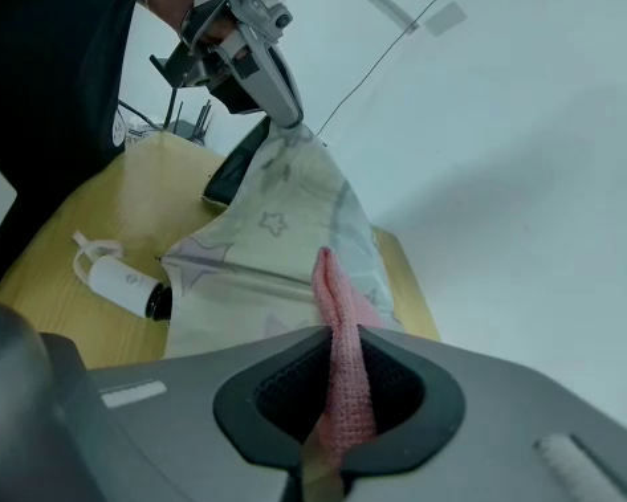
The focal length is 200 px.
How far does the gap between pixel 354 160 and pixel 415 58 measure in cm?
62.9

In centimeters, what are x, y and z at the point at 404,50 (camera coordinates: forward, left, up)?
(62.7, -41.8, 97.5)

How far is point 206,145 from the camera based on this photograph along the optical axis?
1031 millimetres

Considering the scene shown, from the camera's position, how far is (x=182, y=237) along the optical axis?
217mm

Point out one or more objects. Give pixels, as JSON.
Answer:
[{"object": "pink cloth", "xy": [342, 330]}, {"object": "handle", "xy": [121, 285]}, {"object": "canopy", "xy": [268, 231]}]

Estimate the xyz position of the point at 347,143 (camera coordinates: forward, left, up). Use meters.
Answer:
(1.005, -0.182, 0.599)

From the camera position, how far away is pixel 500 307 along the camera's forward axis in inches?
9.75

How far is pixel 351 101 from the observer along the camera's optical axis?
850 millimetres

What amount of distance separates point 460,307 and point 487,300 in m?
0.054

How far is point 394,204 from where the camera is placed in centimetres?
57.3

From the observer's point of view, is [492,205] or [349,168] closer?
[492,205]

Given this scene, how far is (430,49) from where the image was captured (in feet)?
1.804

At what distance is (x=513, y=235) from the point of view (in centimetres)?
24.9

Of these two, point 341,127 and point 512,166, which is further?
point 341,127

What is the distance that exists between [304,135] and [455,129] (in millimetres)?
508

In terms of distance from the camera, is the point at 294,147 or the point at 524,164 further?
the point at 524,164

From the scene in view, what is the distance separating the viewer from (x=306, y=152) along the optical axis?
18.1cm

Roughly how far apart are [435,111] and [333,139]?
2.069 ft
